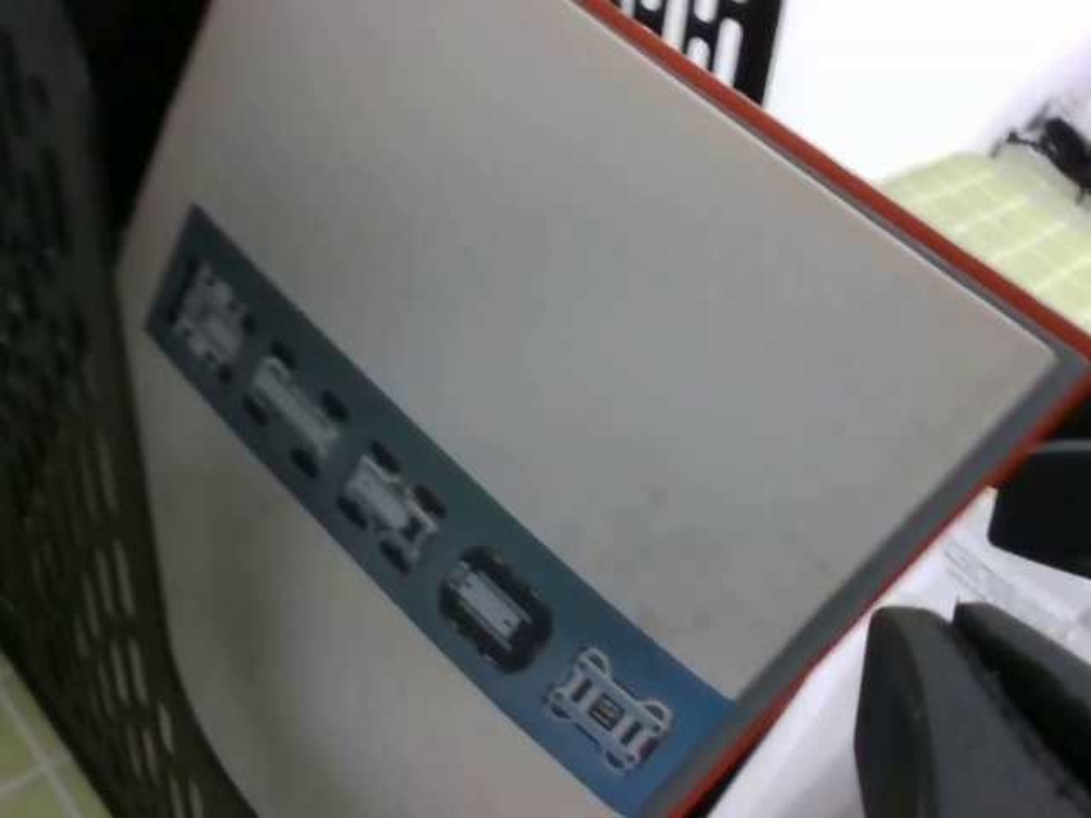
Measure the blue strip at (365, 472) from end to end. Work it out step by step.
Actual span ≈ 18.6 cm
Edge pixels: (163, 285), (680, 765)
Span in pixels = √((680 - 163)² + (765 - 285)²) = 705 px
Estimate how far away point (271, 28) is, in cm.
25.4
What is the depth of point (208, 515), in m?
0.29
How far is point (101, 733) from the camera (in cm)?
33.0
